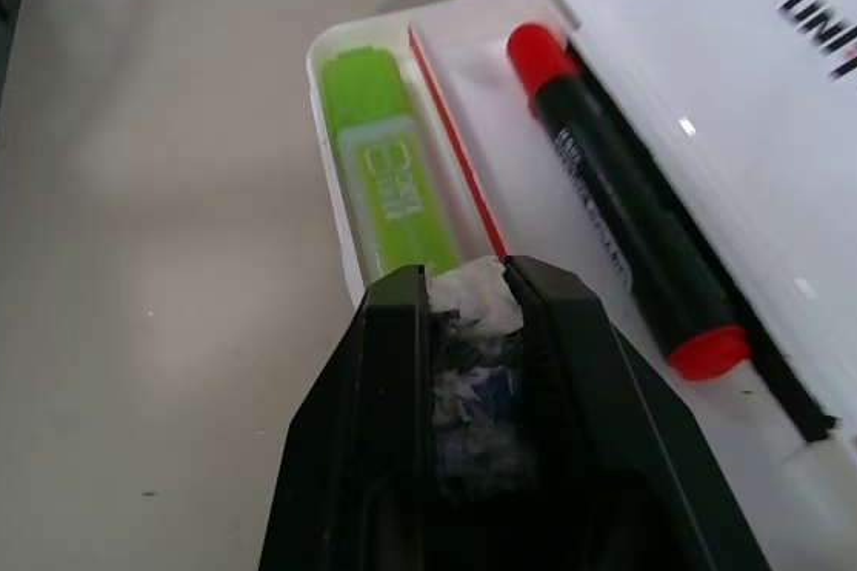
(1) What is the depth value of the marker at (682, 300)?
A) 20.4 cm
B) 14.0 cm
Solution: B) 14.0 cm
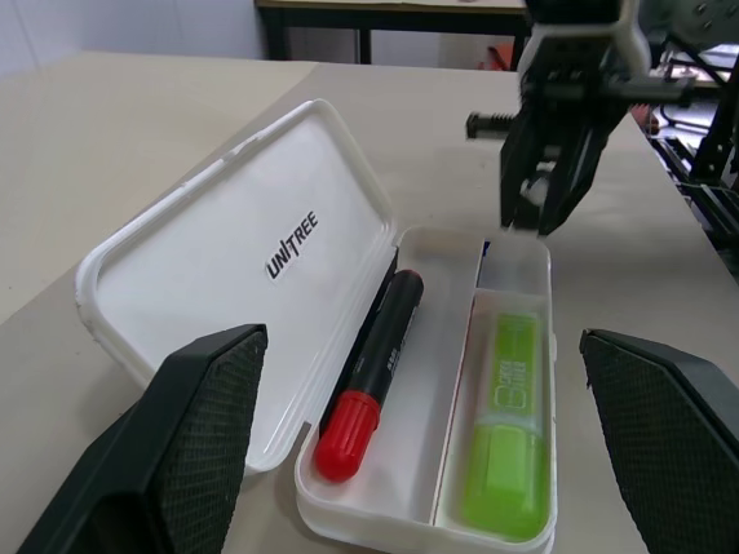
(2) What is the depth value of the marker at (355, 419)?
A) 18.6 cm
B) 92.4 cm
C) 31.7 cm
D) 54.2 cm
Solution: A) 18.6 cm
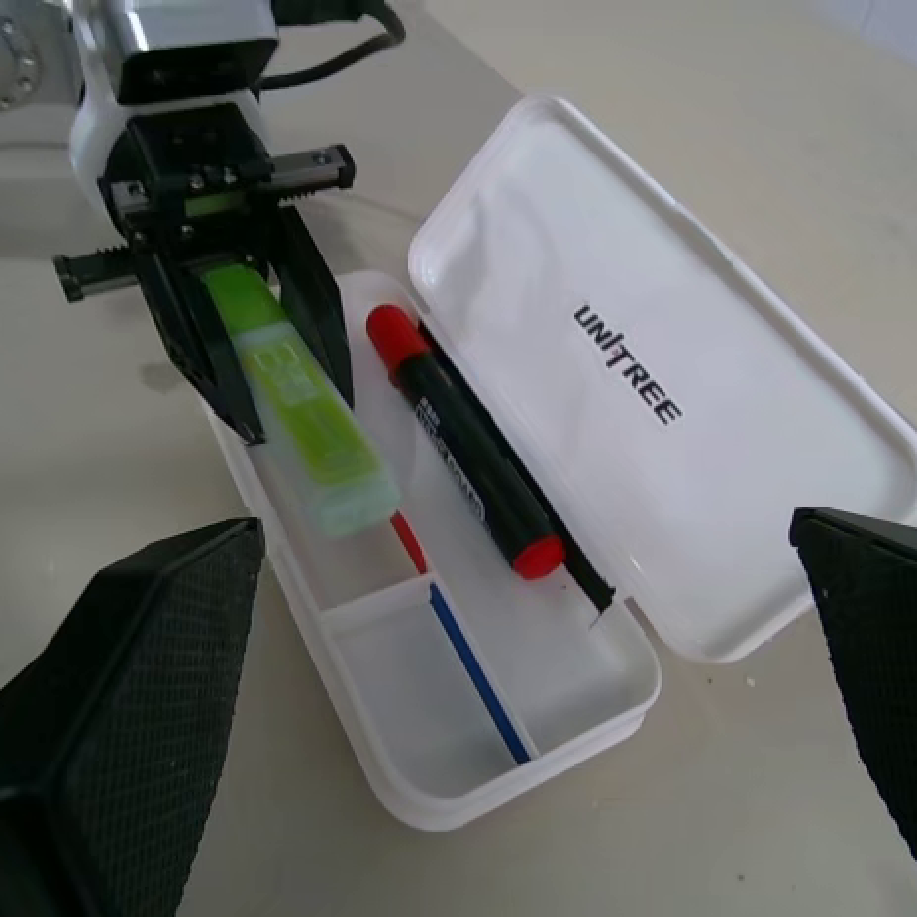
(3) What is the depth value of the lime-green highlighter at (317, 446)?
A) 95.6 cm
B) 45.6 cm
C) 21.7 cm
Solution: C) 21.7 cm
